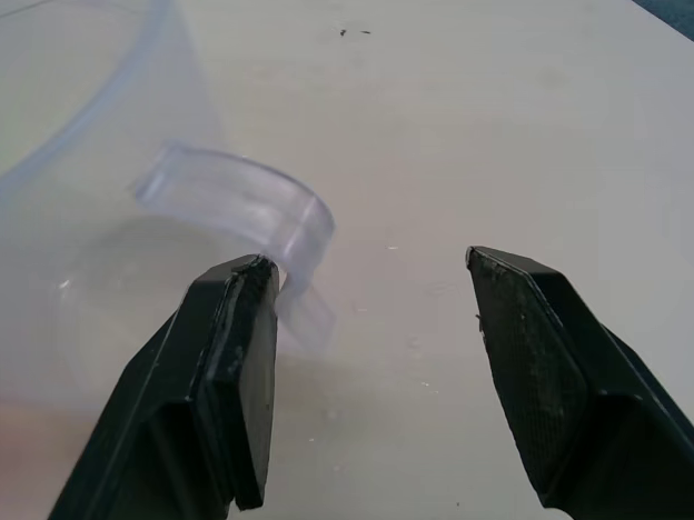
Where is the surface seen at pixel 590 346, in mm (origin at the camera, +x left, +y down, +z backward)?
(-34, 12, -61)

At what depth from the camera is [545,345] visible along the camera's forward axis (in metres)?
0.07

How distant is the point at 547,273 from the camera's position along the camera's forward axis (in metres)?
0.07

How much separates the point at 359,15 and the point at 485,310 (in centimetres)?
24.5

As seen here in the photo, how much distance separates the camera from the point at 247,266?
8.2 cm

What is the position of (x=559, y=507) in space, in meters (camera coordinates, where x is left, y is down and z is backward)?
(-0.033, 0.039, -0.067)

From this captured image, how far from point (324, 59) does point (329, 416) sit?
0.672 feet

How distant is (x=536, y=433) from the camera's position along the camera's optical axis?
69 millimetres

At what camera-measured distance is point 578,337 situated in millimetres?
62

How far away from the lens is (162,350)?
62 millimetres

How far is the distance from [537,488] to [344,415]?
5.8 cm

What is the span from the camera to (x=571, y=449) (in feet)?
0.20

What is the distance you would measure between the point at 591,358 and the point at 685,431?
0.53 inches

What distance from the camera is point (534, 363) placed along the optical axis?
0.07 meters

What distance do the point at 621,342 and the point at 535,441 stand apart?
0.02 m

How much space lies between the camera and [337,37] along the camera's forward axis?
261 mm

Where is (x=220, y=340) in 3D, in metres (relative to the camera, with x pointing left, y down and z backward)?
(0.018, 0.012, -0.063)
